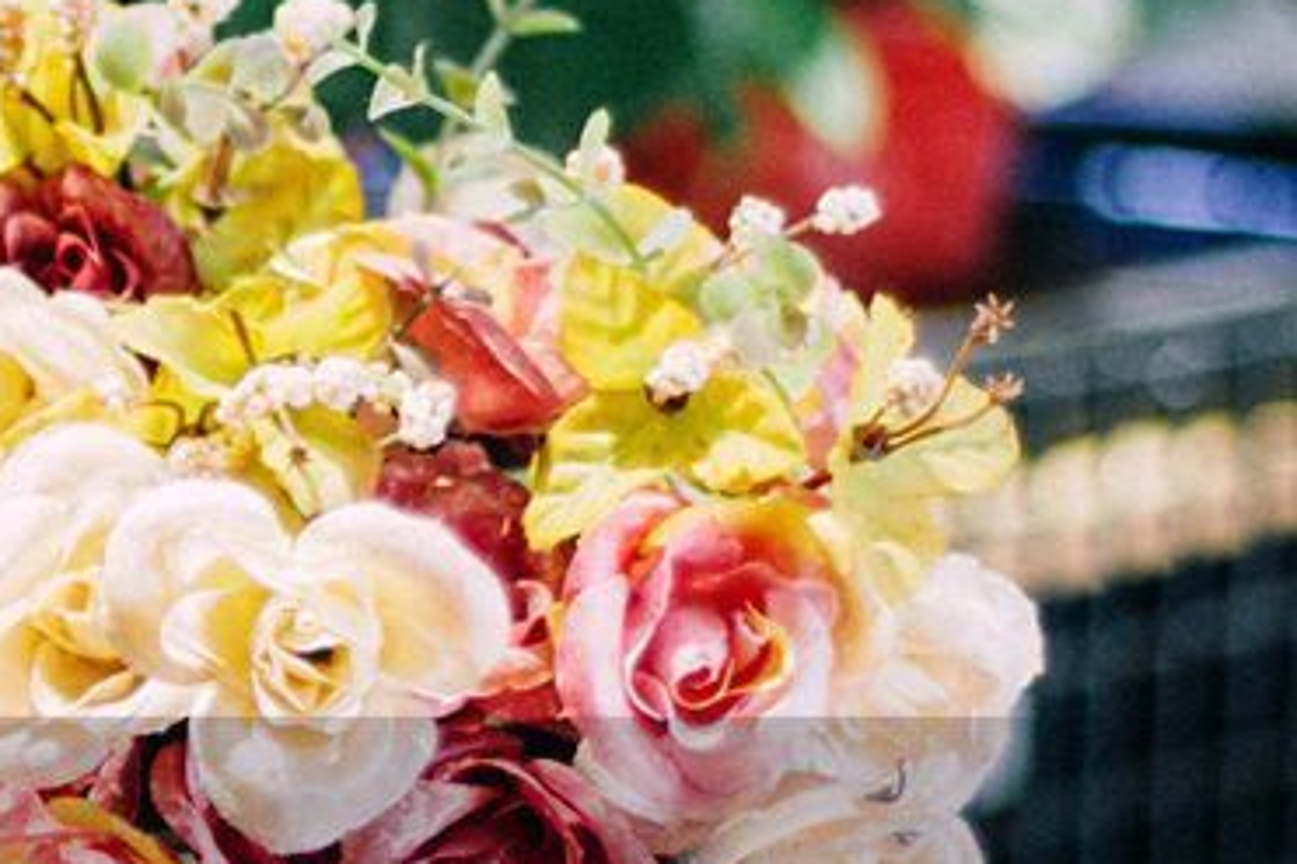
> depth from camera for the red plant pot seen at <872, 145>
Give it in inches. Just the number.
70.6
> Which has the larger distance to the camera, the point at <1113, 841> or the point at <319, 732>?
point at <1113, 841>
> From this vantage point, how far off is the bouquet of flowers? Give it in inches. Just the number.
43.9
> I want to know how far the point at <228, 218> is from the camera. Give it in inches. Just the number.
47.0
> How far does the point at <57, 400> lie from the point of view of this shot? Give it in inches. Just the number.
44.9
